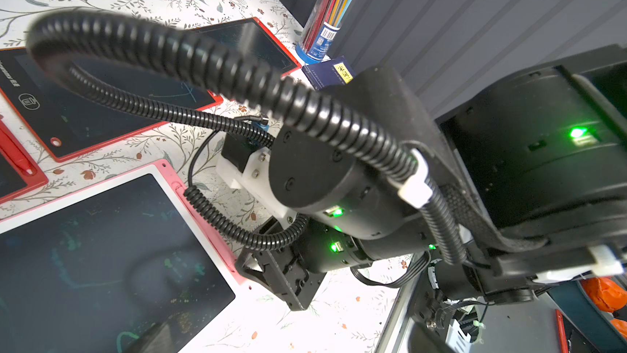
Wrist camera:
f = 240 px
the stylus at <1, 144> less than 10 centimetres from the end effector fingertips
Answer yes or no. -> No.
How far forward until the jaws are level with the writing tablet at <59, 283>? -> About 3.5 inches.
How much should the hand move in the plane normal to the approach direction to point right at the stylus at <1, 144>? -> Move the gripper 10.5 inches left and 1.0 inches up.
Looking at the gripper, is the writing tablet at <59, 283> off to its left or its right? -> I'd say left.
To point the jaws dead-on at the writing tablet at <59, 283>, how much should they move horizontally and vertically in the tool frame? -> Move 7.6 inches left and 2.6 inches down.
